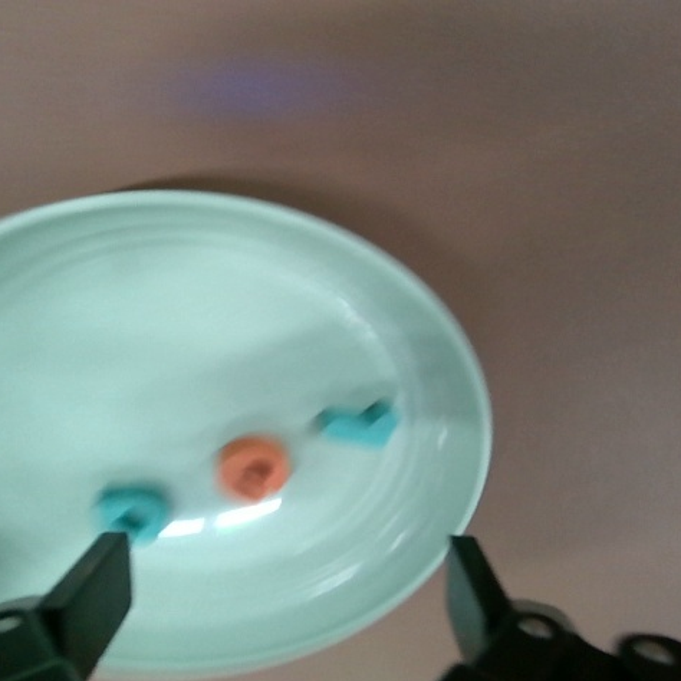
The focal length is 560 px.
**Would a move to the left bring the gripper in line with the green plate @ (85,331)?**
Yes.

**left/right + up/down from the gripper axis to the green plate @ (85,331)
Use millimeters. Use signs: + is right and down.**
(-64, -64)

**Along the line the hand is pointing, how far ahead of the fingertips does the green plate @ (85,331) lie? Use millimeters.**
13

